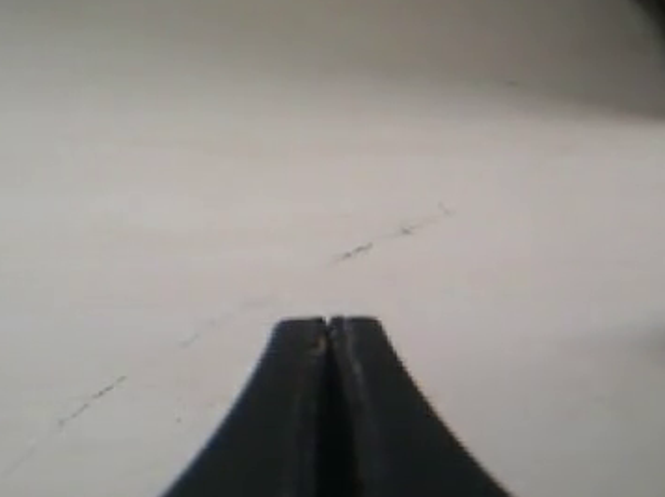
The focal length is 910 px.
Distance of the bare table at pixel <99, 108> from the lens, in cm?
I'd say 46.4 centimeters.
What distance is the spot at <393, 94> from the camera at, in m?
I'd say 0.465 meters.
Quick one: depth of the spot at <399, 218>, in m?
It's 0.386 meters away.
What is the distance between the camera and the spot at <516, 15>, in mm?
528 millimeters, roughly.
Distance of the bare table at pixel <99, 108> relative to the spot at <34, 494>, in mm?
Roughly 228 millimeters.
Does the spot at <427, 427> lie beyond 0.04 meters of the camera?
yes
